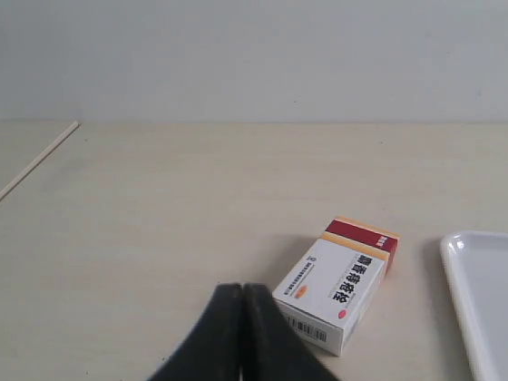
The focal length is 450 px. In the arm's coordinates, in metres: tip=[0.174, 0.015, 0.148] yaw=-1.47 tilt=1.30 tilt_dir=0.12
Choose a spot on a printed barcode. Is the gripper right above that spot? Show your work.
Printed barcode: pixel (310, 328)
Spot straight below the gripper: below the picture
Error right in the picture ≈ 0.037 m
Error up in the picture ≈ 0.125 m
Picture right, in the arm's axes = (cos(yaw), sin(yaw)) = (cos(-1.47), sin(-1.47)) = (0.101, -0.995)
Picture up, in the arm's axes = (-sin(yaw), cos(yaw)) = (0.995, 0.101)
Move = error right · picture right + error up · picture up = 0.037 · (0.101, -0.995) + 0.125 · (0.995, 0.101) = (0.128, -0.024) m
New position = tip + move = (0.174, 0.015) + (0.128, -0.024) = (0.302, -0.009) m
Distance to move = √(0.128² + (-0.024)²) = 0.130 m
Lined up (within 0.02 m)? 0.130 ≥ 0.02, so no
